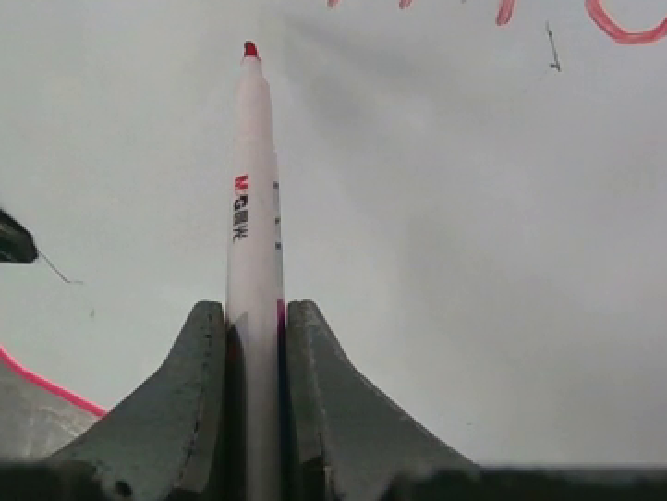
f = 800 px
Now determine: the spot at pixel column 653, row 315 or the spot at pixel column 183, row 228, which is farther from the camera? spot at pixel column 183, row 228
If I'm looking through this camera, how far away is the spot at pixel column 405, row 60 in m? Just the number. 0.184
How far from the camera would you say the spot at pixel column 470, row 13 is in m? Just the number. 0.172
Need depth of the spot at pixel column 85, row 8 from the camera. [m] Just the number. 0.206
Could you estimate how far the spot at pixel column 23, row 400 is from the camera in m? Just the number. 0.368
